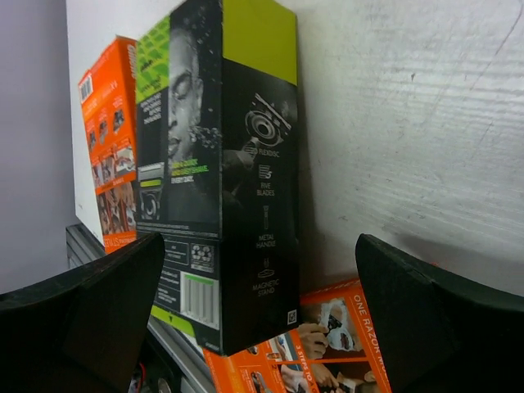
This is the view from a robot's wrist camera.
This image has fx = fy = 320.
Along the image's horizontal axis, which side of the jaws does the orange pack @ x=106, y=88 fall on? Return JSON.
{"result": "left"}
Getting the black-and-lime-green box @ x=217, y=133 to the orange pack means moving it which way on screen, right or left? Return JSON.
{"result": "left"}
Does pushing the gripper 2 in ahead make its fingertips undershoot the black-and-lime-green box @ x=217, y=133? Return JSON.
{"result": false}
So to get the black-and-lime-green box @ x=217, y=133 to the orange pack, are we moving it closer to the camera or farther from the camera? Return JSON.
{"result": "farther"}
